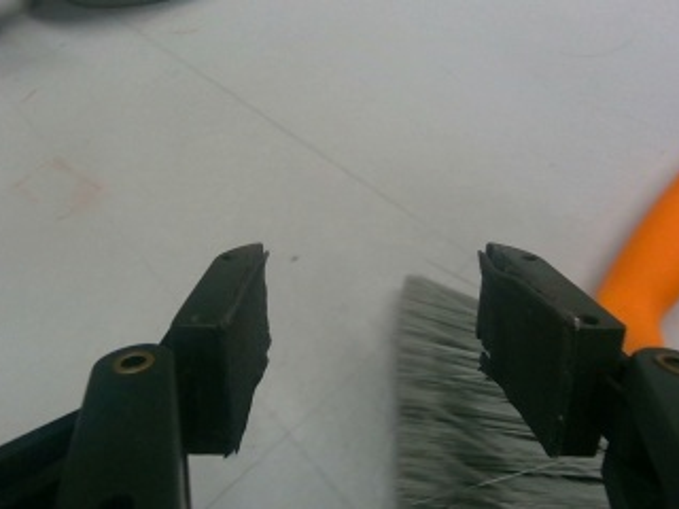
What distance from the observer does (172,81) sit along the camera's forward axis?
0.266 m

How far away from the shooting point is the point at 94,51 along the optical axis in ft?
0.972

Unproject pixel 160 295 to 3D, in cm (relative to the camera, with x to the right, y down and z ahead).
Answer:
(-7.0, 1.6, 17.9)

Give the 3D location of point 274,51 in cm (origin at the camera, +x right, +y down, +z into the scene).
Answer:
(-3.9, -12.0, 27.2)

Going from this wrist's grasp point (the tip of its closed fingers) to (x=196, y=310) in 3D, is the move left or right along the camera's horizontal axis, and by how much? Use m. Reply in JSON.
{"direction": "left", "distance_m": 0.030}

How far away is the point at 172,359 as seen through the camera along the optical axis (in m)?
0.068

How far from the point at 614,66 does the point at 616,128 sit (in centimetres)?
4.7

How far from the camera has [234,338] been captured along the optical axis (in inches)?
2.94

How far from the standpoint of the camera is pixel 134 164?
0.226m

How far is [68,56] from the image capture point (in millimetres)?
296

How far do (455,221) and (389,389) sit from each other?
2.91 inches

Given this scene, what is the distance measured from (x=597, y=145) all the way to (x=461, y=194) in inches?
2.61

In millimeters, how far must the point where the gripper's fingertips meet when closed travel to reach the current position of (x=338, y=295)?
61

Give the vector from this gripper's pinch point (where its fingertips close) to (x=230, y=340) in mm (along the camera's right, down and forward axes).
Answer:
(-24, 7, -40)

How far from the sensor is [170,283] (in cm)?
18.2

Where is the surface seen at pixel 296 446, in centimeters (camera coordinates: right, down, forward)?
(-1.4, 5.9, 14.2)

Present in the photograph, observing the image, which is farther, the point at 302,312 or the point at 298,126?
the point at 298,126

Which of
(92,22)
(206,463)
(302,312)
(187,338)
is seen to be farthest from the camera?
(92,22)

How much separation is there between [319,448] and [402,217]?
0.311 ft

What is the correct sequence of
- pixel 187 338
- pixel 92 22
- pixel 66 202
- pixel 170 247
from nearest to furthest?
pixel 187 338
pixel 170 247
pixel 66 202
pixel 92 22

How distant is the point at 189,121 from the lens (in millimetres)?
241

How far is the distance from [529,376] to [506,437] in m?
0.066

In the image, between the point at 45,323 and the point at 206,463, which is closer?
the point at 206,463

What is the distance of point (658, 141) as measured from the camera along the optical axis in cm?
20.1

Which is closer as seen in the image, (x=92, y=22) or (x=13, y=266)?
(x=13, y=266)

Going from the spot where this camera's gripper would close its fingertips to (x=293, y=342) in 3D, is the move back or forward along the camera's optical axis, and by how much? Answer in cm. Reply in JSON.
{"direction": "forward", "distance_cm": 5.0}

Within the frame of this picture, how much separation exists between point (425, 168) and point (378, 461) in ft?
0.404
